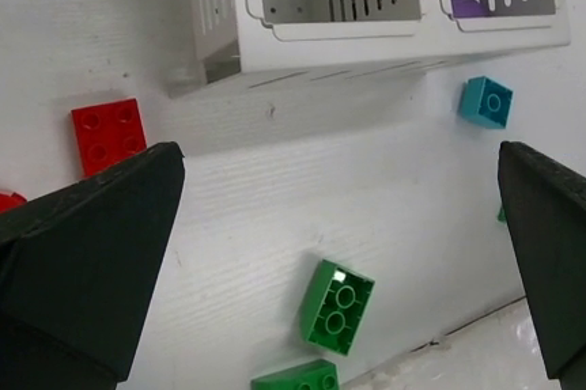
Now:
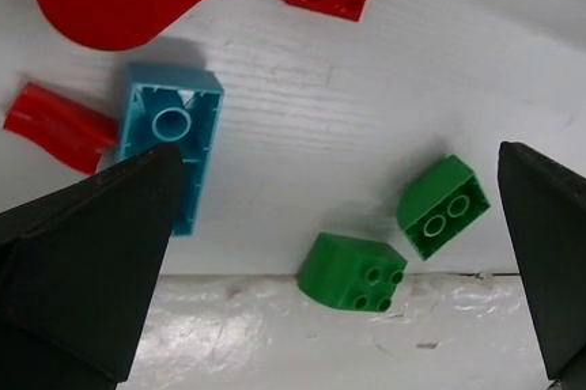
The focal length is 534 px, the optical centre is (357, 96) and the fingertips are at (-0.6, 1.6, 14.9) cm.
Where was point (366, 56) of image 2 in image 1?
[199, 229]
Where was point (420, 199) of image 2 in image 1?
[312, 306]
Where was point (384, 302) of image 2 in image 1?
out of view
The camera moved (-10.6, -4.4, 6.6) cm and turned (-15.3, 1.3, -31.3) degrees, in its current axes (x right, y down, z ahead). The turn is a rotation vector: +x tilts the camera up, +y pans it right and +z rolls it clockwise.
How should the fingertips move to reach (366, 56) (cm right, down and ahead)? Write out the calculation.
In image 1: (199, 229)
Lens distortion: small
Corrected for the turn = (199, 229) rotated by (15.3, -1.3, 31.3) degrees = (179, -13)
Shift in x = 179 - 366 = -187 px
Pixels from centre = 179 - 357 = -178 px
Depth = (focal length × move right - pixels from centre × move ahead) / shift = (534 × (-10.6) - (-178) × 6.6) / (-187) = (-5660.4 - (-1174.8)) / (-187) = -4485.6 / (-187) = 24.0 cm
Right of the camera = (x - centre x) × depth / focal length = (366 - 357) × 24.0 / 534 = 0.4 cm
Down from the camera = (y - centre y) × depth / focal length = (56 - 96) × 24.0 / 534 = -1.8 cm
Offset = (right, down, depth) - fingertips = (0.4, -1.8, 24.0) - (-0.6, 1.6, 14.9) = (1.0, -3.4, 9.1) cm
Would closing now pinch that exact spot? no
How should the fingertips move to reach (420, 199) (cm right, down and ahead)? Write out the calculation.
In image 1: (312, 306)
Lens distortion: small
Corrected for the turn = (312, 306) rotated by (15.3, -1.3, 31.3) degrees = (243, 108)
Shift in x = 243 - 420 = -177 px
Pixels from centre = 243 - 357 = -114 px
Depth = (focal length × move right - pixels from centre × move ahead) / shift = (534 × (-10.6) - (-114) × 6.6) / (-177) = (-5660.4 - (-752.4)) / (-177) = -4908 / (-177) = 27.7 cm
Right of the camera = (x - centre x) × depth / focal length = (420 - 357) × 27.7 / 534 = 3.3 cm
Down from the camera = (y - centre y) × depth / focal length = (199 - 96) × 27.7 / 534 = 5.3 cm
Offset = (right, down, depth) - fingertips = (3.3, 5.3, 27.7) - (-0.6, 1.6, 14.9) = (3.9, 3.7, 12.8) cm
Would closing now pinch that exact spot? no
